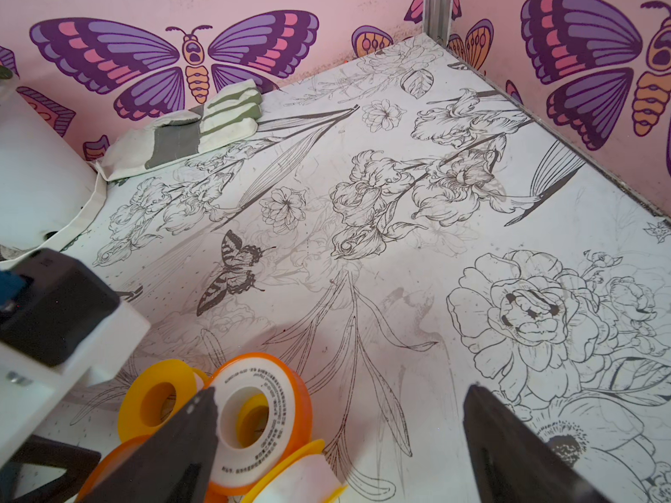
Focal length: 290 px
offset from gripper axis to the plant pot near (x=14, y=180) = Left 35.3 cm and up 0.3 cm.
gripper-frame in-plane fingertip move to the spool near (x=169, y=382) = Left 13.1 cm and down 9.9 cm.
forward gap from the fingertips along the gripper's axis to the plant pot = 23.9 cm.
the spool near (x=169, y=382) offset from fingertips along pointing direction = 8.7 cm.
